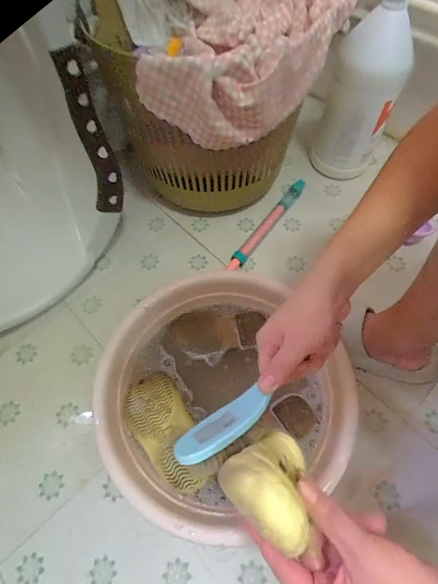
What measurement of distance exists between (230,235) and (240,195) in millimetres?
91

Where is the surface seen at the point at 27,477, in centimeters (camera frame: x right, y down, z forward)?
(-30.9, 29.9, 52.5)

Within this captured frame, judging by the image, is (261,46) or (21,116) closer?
(261,46)

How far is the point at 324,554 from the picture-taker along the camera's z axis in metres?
0.26

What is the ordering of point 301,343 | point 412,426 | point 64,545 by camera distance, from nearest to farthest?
1. point 301,343
2. point 64,545
3. point 412,426

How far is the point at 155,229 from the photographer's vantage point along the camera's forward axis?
740mm

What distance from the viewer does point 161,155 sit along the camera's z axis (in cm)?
61.1

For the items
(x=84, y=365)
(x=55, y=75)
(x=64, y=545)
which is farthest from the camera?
(x=84, y=365)

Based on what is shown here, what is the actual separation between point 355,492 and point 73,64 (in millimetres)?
727

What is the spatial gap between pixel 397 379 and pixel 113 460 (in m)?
0.49

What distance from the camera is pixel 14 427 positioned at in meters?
0.56

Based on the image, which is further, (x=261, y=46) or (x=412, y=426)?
(x=412, y=426)

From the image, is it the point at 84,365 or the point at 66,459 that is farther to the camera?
the point at 84,365

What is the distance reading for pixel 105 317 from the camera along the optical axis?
0.66 meters

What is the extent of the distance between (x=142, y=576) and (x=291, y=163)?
2.850ft

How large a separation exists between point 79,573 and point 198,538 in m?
0.24

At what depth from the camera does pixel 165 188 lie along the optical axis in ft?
2.30

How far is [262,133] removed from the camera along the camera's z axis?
523 millimetres

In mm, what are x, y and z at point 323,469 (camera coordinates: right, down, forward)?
(132, 224, 410)

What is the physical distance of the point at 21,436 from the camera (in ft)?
1.82

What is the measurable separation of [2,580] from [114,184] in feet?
2.07

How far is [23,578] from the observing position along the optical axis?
46.4cm

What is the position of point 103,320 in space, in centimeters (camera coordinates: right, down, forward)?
(-23.4, 5.8, 65.7)
